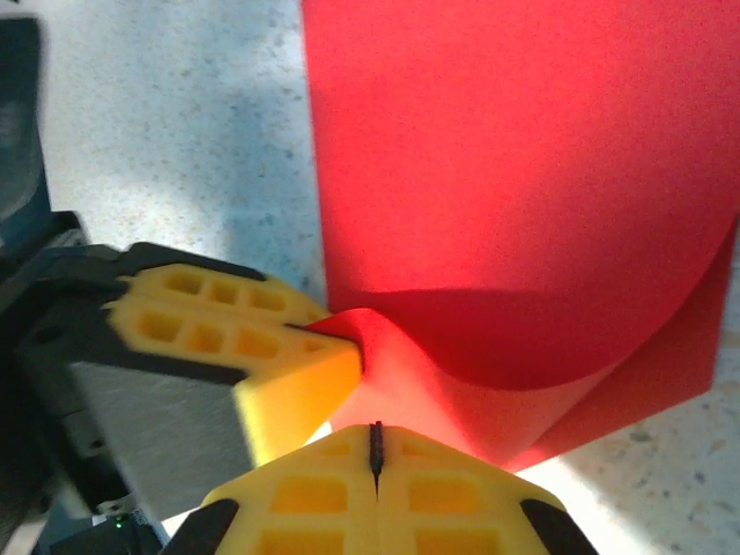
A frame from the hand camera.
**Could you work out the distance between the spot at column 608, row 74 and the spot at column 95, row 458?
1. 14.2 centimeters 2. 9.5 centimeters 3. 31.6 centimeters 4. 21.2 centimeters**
1

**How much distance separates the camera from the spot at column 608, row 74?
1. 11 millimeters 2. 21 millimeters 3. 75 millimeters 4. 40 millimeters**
3

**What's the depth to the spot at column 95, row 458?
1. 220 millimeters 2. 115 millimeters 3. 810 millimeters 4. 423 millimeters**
2

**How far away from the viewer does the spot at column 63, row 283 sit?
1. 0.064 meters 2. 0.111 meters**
2

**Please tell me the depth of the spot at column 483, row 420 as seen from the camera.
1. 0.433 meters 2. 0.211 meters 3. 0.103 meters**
3

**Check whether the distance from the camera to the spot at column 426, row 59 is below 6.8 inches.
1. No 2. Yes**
2

